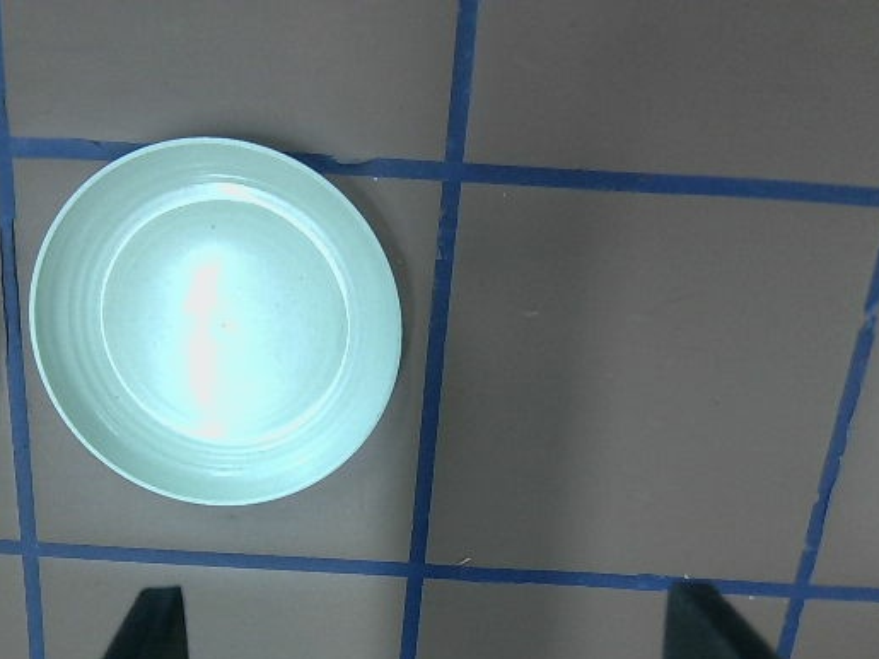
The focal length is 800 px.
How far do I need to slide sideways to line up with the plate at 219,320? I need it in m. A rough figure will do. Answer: 0.10 to the left
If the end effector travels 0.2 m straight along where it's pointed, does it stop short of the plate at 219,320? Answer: yes
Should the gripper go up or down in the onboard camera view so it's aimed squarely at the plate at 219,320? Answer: up
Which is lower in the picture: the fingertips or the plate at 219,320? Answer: the fingertips
